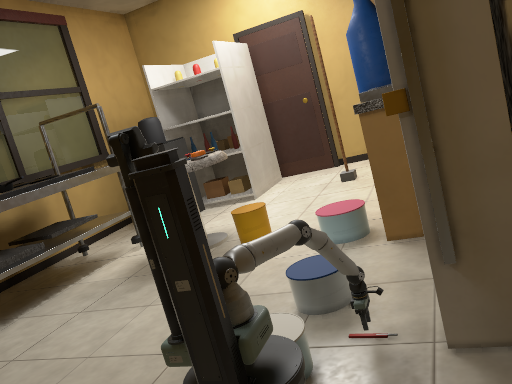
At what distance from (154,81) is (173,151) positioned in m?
5.001

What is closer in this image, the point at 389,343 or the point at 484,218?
the point at 484,218

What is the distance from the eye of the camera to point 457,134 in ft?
5.136

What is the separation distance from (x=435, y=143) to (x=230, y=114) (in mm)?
5282

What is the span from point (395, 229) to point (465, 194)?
1466mm

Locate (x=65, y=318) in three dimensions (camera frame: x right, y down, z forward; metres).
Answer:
(-1.341, 0.890, 3.284)

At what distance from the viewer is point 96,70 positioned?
251.71 inches

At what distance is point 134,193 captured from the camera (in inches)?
56.27

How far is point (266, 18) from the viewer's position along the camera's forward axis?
6441mm

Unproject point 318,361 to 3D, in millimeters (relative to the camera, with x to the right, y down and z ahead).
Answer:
(257, 696, 1916)

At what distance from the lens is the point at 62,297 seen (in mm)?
3815

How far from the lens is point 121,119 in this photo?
263.64 inches

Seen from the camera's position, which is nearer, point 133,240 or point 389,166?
point 389,166

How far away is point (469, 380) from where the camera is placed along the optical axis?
1.566 m

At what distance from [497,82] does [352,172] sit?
3.827m

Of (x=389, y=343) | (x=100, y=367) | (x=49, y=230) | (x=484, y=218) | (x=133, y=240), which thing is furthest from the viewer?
(x=133, y=240)

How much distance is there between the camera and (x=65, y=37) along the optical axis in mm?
5894

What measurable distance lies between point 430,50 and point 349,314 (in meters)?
1.274

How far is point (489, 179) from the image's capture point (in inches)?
61.66

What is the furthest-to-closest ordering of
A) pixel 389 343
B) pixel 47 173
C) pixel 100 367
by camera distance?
pixel 47 173 > pixel 100 367 > pixel 389 343

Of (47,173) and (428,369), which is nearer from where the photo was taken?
(428,369)

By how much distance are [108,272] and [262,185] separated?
2.431 meters

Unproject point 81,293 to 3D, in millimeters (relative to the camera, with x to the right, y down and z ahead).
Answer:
(-1415, 823, 3783)
